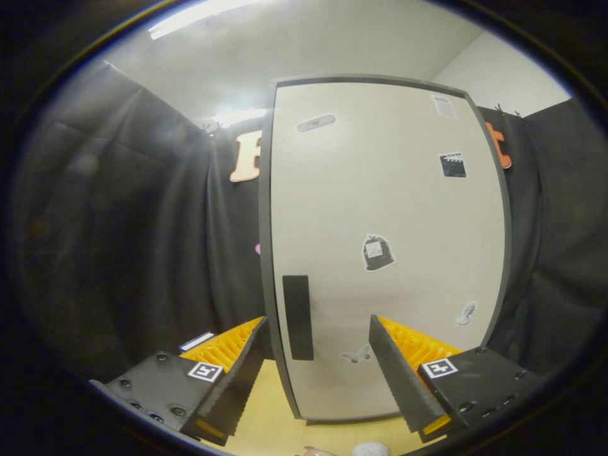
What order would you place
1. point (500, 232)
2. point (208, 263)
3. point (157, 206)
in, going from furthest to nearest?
point (208, 263) → point (157, 206) → point (500, 232)

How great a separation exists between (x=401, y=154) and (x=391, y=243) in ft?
0.446

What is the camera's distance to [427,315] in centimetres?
22.2

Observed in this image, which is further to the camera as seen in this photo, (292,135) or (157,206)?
(157,206)

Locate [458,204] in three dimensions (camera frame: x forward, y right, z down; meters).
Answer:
(0.220, 0.203, -0.038)

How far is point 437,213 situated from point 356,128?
0.170 m

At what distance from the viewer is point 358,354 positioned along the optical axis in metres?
0.237

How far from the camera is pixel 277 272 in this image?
0.854ft

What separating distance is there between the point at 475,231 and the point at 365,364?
10.79 inches

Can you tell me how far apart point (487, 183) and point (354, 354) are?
350mm

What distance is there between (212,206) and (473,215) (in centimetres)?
95.5

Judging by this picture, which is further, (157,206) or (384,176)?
(157,206)

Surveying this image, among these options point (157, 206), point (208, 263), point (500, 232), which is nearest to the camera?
point (500, 232)

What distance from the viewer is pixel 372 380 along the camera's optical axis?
0.230 meters

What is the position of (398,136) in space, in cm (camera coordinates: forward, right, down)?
(23.7, 12.5, -14.6)

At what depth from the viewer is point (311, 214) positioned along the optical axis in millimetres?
254

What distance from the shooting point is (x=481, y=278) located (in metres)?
0.208

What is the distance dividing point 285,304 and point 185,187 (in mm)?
845

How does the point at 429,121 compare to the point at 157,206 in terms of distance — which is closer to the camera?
the point at 429,121

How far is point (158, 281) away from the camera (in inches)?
25.54

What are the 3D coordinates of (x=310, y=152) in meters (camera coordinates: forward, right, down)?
(0.258, 0.006, -0.114)

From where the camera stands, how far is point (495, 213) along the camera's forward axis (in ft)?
0.676

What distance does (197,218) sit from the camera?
0.865m
